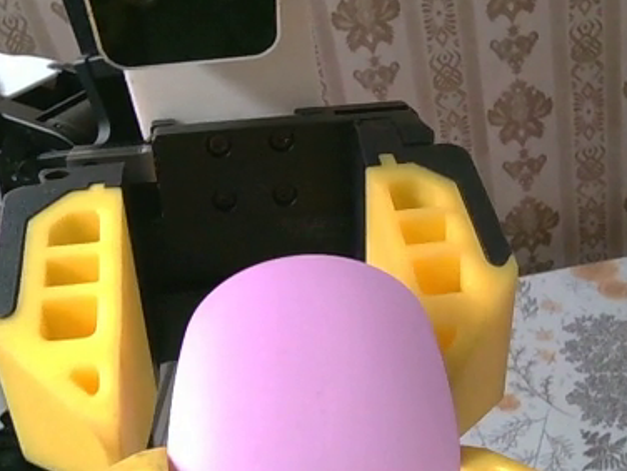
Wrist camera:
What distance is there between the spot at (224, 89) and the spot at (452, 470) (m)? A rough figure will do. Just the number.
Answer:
0.12
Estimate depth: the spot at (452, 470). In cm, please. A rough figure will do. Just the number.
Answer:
8
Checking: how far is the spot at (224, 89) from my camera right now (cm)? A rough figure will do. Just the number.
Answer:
18
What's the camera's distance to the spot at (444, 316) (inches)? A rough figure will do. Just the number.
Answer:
5
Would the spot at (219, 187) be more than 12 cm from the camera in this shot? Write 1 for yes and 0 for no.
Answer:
1
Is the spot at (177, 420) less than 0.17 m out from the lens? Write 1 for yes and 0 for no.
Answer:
1
